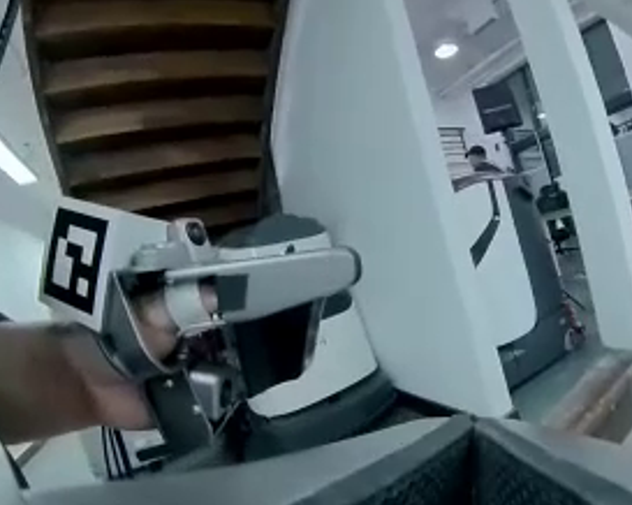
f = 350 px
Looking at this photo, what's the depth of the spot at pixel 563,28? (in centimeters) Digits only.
118.8
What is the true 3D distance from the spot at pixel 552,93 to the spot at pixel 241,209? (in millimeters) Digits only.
2200
